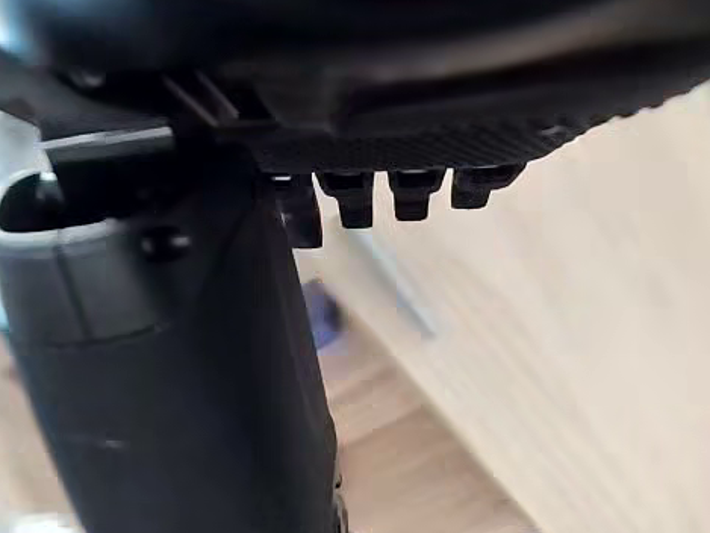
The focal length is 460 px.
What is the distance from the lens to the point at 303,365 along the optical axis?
0.072 metres

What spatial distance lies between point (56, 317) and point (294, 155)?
0.121 ft

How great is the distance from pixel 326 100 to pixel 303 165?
0.022 m

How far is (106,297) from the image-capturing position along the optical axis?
1.90 inches

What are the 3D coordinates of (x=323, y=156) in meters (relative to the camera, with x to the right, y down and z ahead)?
(-0.005, -0.016, 0.070)

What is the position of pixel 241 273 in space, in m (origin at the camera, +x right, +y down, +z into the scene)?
(-0.014, 0.001, 0.058)

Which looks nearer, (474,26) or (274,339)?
(474,26)

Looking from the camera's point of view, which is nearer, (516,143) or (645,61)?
(645,61)

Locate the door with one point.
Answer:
(591,359)

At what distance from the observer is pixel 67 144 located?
5.1 cm

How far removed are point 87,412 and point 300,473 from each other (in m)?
0.032

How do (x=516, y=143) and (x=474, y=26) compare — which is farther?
(x=516, y=143)

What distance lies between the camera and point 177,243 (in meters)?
0.051

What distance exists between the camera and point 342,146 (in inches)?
2.62

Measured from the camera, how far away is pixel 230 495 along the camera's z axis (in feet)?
0.197

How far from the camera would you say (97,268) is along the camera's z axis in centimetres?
4.7

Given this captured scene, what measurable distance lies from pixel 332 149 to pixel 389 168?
0.053ft

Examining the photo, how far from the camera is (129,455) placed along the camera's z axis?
2.13 inches
